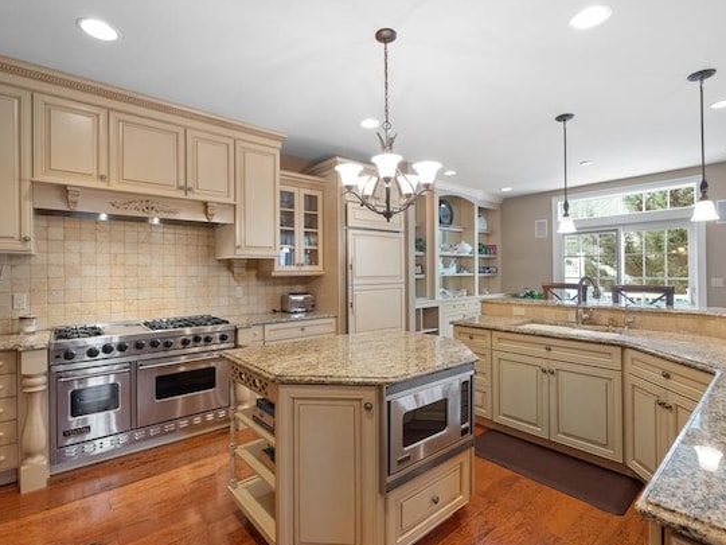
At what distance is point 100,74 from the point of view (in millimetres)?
2514

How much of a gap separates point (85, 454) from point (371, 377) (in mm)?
2329

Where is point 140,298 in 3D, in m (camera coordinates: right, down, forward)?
(-1.93, 0.22, 3.27)

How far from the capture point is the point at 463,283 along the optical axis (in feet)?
20.3

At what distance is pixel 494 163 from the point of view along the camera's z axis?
15.0 feet

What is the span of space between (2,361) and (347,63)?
9.27 feet

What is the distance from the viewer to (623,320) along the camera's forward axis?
306cm

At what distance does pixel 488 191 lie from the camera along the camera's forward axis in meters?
6.25

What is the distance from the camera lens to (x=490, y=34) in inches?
80.4

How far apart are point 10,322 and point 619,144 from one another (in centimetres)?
557

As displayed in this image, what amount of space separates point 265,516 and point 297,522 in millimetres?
289

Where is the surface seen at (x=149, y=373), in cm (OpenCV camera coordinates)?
(-161, 77, 285)

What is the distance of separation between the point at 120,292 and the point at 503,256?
5.85 metres

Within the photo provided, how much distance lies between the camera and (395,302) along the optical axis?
4220 millimetres

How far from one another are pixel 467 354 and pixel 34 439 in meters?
2.73

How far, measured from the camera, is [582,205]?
232 inches

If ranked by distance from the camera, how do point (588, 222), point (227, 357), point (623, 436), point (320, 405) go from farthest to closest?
point (588, 222) > point (623, 436) > point (227, 357) > point (320, 405)

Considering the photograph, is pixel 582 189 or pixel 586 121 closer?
pixel 586 121

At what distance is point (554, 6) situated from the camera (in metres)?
1.83

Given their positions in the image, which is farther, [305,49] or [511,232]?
[511,232]

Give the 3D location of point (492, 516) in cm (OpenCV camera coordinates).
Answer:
(73, 137, 211)

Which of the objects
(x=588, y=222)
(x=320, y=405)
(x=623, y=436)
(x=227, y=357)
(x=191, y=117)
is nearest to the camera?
(x=320, y=405)

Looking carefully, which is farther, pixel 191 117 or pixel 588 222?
pixel 588 222
